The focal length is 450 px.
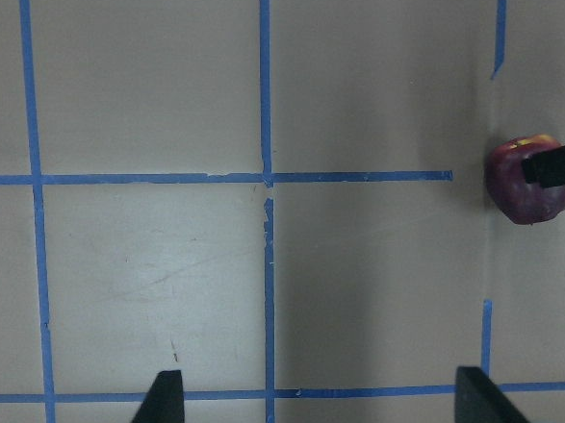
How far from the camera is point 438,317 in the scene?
1.601 ft

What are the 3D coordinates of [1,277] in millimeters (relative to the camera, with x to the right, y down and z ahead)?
(-297, 70, 468)

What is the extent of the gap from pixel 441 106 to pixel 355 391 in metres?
0.322

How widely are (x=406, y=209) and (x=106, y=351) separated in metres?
0.357

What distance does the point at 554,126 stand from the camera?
18.59 inches

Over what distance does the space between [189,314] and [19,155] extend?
0.788 ft

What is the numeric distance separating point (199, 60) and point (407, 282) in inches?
12.57

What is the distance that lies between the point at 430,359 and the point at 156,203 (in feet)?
1.126

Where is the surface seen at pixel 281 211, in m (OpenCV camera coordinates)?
(-0.001, 0.000, 0.472)

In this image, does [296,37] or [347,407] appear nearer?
[296,37]

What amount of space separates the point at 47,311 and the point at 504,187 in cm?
48.1

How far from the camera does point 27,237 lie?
1.527ft

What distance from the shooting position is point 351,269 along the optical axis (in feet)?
1.574

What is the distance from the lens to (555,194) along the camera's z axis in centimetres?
41.1

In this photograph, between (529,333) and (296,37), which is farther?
(529,333)

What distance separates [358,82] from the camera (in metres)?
0.461

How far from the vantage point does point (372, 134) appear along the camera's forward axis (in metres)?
0.467

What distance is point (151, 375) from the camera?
1.588ft

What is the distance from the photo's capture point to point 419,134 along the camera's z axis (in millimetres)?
468

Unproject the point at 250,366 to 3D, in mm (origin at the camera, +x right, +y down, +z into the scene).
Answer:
(-35, 170, 487)
